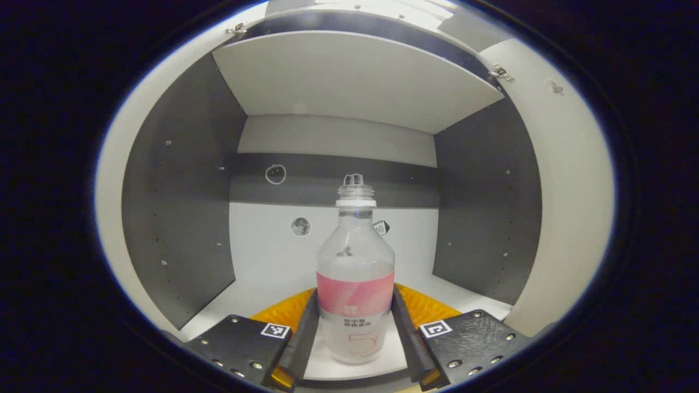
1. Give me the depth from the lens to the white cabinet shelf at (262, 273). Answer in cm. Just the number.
31.8
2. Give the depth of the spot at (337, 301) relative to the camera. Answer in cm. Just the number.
10.2
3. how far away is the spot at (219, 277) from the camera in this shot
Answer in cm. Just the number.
23.1
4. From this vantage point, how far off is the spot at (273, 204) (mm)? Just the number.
337
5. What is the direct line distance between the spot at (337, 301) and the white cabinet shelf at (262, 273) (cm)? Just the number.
30.2
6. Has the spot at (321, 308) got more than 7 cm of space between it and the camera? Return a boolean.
true
